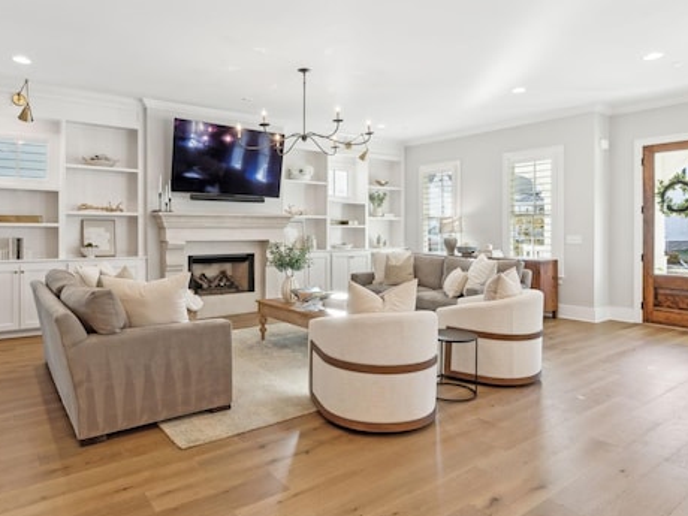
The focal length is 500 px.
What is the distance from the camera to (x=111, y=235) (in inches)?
240

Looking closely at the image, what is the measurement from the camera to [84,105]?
567 centimetres

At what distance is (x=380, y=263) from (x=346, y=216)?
6.95 ft

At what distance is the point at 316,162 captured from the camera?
7981 mm

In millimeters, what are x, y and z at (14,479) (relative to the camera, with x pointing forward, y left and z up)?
(2427, 1609, -1076)

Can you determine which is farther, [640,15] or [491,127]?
[491,127]

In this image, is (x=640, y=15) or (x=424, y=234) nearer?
(x=640, y=15)

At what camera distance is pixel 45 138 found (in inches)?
220

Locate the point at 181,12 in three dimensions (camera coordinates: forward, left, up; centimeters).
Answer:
(354, 119, 180)

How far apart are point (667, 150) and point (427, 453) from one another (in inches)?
212

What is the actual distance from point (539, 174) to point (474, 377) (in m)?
4.18

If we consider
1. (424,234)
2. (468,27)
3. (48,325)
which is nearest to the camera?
(48,325)

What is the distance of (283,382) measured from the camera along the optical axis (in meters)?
3.91

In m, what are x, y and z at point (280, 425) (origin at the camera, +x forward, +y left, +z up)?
(3.13, 0.40, -1.03)

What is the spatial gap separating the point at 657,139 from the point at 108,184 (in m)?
6.80

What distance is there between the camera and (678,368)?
447 centimetres

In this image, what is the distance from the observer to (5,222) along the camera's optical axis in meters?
5.32

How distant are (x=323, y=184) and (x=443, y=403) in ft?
16.2

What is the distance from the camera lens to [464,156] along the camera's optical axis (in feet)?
26.4

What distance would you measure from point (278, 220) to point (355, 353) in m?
4.34

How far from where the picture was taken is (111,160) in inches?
232

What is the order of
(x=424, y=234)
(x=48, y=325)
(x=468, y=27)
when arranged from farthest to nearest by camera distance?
(x=424, y=234)
(x=468, y=27)
(x=48, y=325)

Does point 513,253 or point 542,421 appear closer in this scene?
point 542,421
